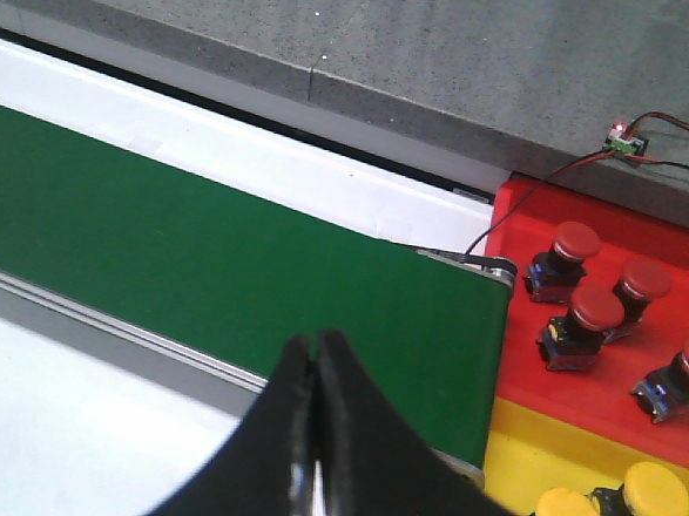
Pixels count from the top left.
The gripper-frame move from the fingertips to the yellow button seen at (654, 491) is 0.200 m to the right, 0.200 m down and 0.169 m forward.
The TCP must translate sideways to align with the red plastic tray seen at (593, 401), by 0.220 m to the right.
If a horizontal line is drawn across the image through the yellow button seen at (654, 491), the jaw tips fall above it.
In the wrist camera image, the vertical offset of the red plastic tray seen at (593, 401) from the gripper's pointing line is 0.226 m down.
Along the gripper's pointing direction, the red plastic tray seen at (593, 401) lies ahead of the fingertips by 0.288 m.
